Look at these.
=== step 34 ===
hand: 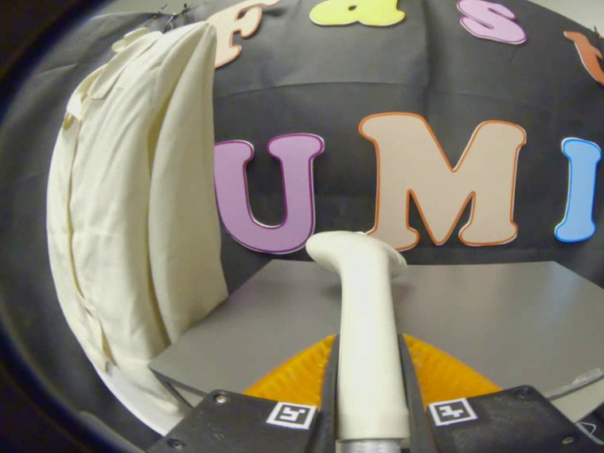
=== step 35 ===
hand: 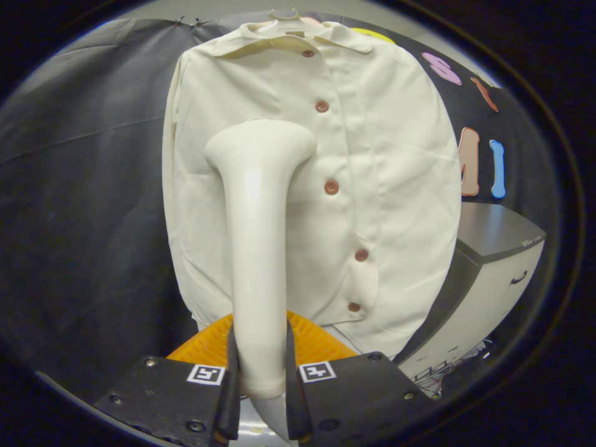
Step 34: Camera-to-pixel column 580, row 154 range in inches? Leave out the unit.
12.4
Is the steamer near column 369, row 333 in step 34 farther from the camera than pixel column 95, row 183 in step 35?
Nope
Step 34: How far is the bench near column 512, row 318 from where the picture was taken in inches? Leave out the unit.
7.5
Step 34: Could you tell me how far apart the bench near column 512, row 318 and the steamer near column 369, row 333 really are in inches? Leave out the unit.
7.8
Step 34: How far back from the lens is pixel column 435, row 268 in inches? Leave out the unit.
14.2
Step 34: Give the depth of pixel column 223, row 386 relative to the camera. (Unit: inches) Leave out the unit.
6.3
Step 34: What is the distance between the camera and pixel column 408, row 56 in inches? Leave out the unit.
16.0
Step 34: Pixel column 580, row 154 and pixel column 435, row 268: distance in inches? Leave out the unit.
20.0
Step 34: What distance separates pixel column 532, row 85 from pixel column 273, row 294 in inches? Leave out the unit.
28.0
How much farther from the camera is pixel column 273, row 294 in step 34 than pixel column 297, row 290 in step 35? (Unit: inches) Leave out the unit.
3.7
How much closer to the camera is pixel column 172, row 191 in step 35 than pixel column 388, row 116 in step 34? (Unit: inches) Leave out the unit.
8.7
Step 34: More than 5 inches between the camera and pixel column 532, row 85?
Yep
